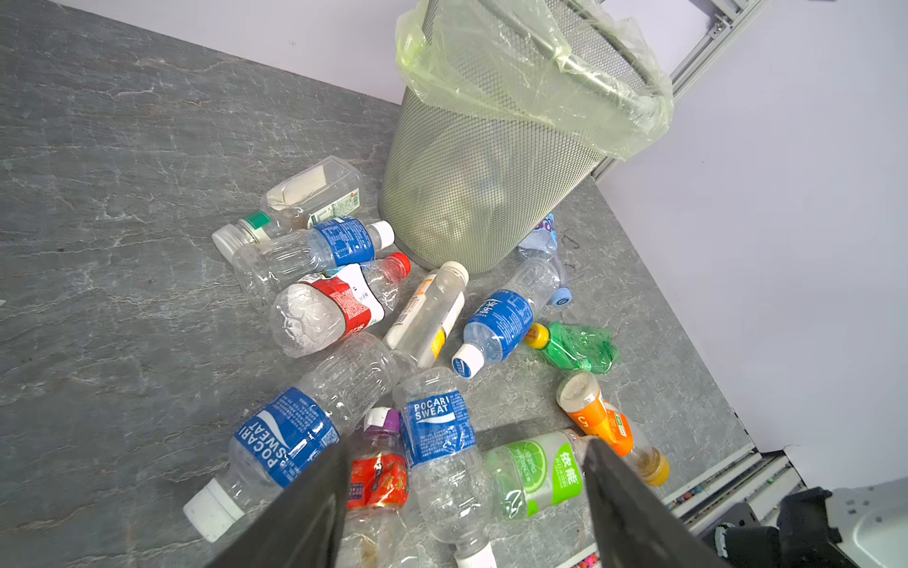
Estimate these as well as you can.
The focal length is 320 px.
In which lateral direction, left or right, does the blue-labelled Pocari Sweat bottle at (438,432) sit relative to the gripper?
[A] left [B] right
A

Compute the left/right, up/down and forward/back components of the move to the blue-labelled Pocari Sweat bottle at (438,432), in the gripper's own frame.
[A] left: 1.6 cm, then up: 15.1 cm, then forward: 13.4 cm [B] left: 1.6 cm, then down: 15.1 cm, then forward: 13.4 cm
B

